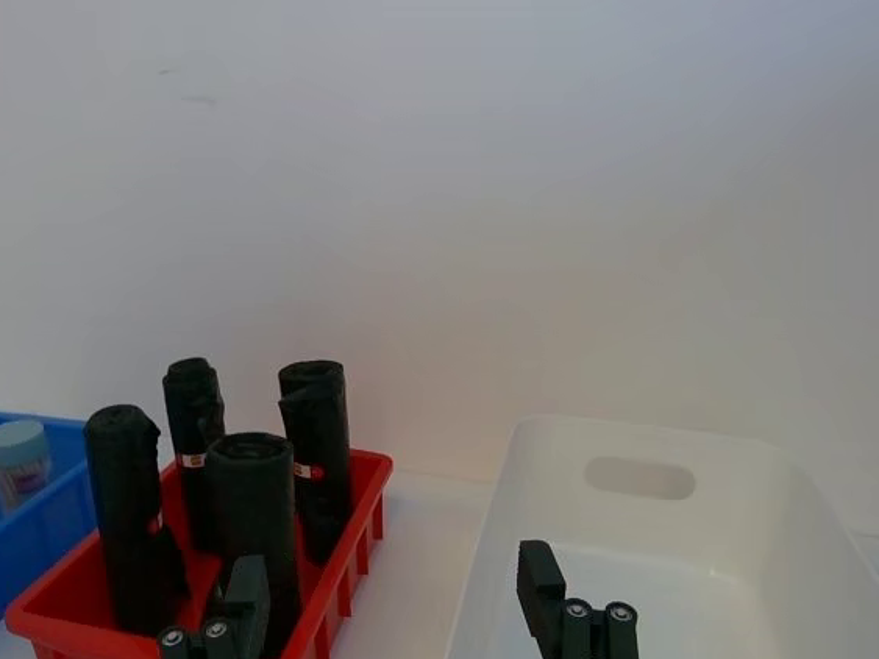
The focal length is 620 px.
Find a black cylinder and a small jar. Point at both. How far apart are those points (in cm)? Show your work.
Black cylinder: pixel (250, 464), depth ~ 32.4 cm
Small jar: pixel (14, 445), depth ~ 51.3 cm
Difference in the image plane ~ 23.9 cm
Depth difference = 51.3 - 32.4 = 18.9 cm
Total distance = sqrt(difference in the image plane**2 + depth difference**2) = sqrt(23.9**2 + 18.9**2) = 30.5 cm
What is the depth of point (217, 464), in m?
0.328
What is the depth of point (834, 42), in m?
0.404
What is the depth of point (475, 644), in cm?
34.7
